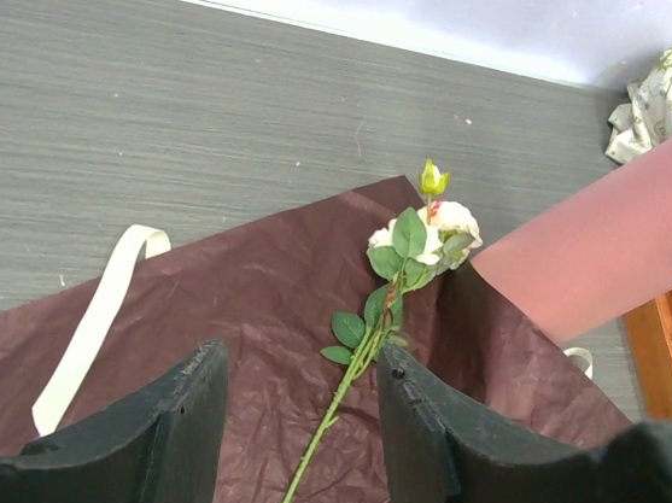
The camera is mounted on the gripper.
Going by the picture, should the vase be shifted left or right to make it less off-centre? Answer: left
Holding the gripper still, which way must the vase be shifted, left or right as the camera sees it, to end up at the gripper? Answer: left
